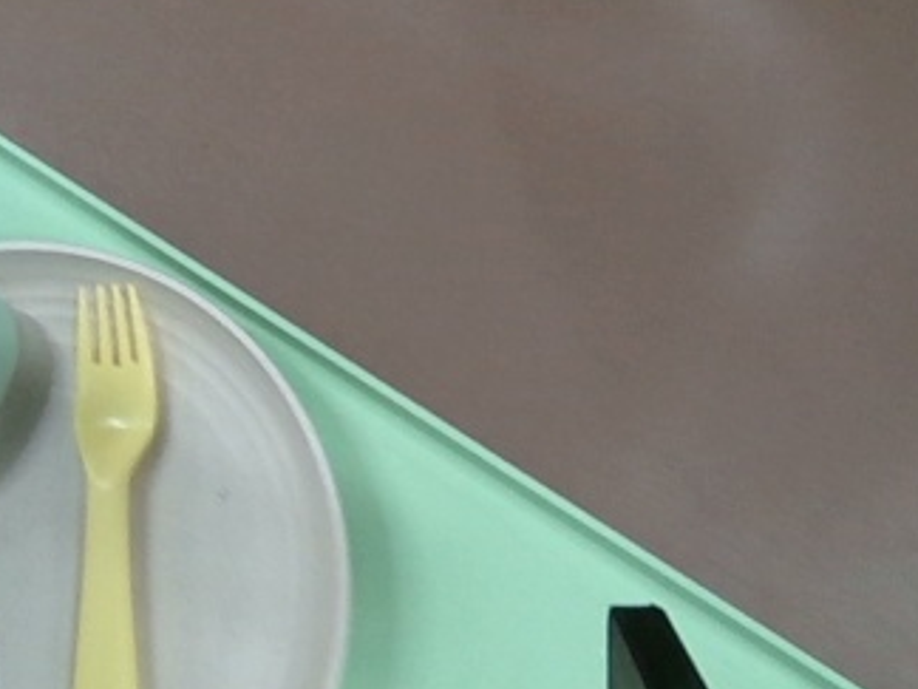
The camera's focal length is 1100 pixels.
Query: Please find the distance between the fork and the gripper's fingertips.
[A] 335 mm [B] 45 mm [C] 88 mm [D] 172 mm
Result: D
